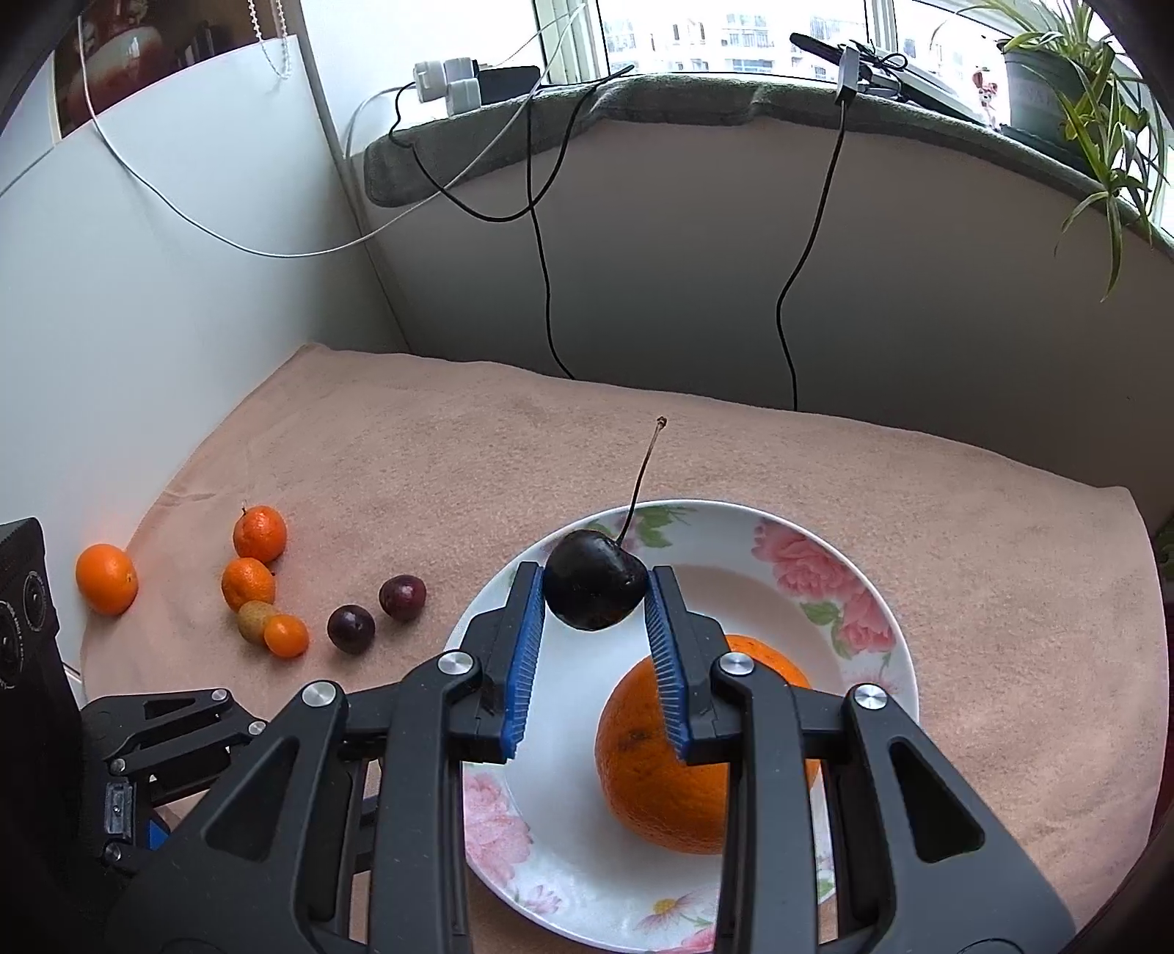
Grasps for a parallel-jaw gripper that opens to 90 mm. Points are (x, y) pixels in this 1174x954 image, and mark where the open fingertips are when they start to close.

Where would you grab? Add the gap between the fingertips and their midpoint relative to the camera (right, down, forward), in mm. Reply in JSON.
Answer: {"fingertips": [[225, 616], [285, 576]], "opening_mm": 58, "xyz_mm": [-209, 83, 214]}

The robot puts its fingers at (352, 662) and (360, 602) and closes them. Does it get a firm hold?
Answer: Yes

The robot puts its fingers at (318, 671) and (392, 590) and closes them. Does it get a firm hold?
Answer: No

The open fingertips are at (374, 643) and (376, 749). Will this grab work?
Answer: No

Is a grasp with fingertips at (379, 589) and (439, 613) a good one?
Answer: Yes

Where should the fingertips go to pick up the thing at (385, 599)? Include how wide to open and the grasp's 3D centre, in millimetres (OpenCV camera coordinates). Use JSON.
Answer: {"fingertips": [[395, 573], [421, 633]], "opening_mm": 41, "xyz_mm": [-92, 69, 206]}

